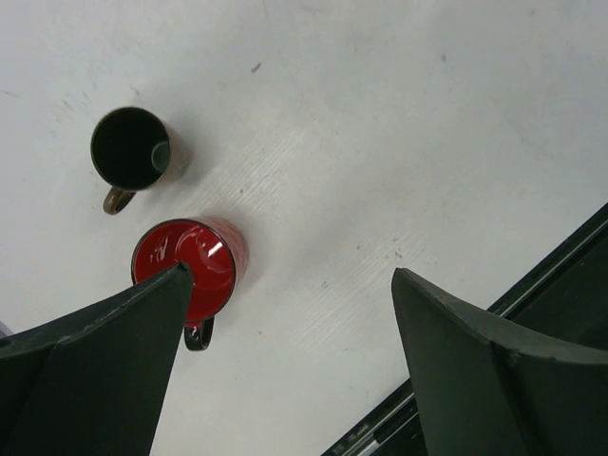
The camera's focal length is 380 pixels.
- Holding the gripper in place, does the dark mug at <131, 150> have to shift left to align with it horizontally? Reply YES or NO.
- NO
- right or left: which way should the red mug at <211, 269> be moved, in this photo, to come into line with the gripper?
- Right
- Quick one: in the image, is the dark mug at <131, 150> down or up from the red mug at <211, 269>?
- Up
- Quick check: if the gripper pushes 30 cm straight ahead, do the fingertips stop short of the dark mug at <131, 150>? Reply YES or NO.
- NO
